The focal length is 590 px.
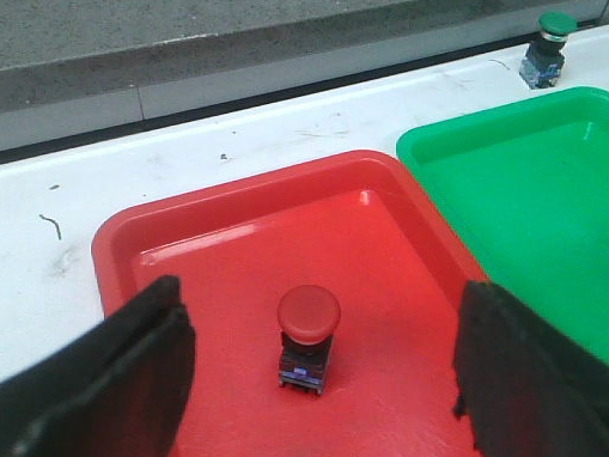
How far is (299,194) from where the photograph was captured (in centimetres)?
50.0

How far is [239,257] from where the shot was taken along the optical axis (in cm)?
47.2

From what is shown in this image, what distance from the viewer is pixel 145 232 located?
1.525 feet

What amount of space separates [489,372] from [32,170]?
1.685 ft

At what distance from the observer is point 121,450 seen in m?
0.087

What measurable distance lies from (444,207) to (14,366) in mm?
334

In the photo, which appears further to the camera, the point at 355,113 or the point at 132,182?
the point at 355,113

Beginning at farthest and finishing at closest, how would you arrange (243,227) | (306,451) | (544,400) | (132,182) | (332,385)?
1. (132,182)
2. (243,227)
3. (332,385)
4. (306,451)
5. (544,400)

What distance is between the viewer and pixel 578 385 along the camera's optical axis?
77mm

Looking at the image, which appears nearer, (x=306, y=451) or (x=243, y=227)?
(x=306, y=451)

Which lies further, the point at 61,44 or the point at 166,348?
the point at 61,44

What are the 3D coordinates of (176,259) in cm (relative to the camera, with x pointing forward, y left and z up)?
(47.0, 10.0, -2.3)

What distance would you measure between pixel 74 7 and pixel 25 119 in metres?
0.111

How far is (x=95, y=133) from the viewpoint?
563mm

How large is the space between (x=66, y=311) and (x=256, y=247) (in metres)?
0.145

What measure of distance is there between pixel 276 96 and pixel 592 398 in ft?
1.888

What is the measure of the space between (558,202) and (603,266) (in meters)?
0.072

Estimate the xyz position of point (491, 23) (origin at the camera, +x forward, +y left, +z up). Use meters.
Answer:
(0.635, -0.208, 0.229)

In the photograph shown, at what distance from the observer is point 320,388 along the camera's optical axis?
15.12 inches

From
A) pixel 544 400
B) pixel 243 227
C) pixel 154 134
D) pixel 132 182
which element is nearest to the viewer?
pixel 544 400

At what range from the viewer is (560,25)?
0.614 meters

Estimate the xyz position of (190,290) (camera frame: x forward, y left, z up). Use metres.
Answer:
(0.450, 0.085, -0.046)

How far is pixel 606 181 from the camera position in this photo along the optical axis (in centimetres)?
53.7
